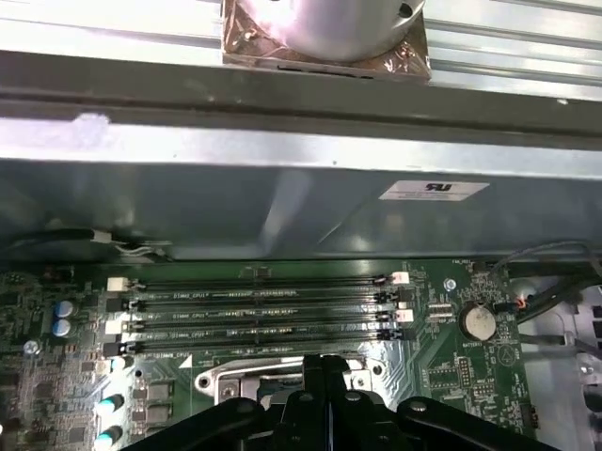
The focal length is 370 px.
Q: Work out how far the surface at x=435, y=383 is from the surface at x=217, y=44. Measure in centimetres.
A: Estimated: 26.7 centimetres.
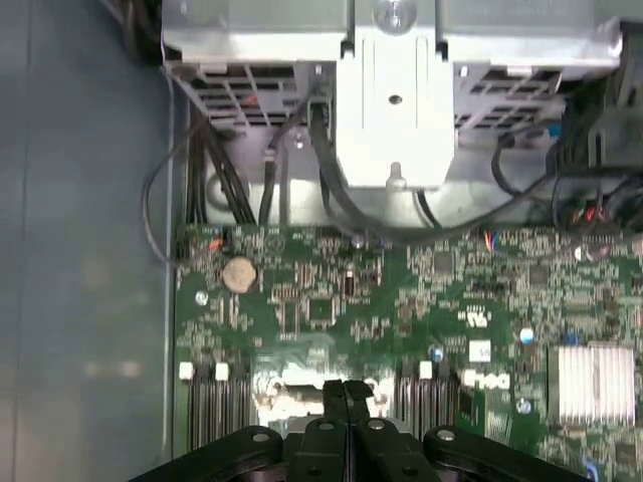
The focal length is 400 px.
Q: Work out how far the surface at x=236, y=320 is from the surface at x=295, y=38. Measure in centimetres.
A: Estimated: 15.7 centimetres.
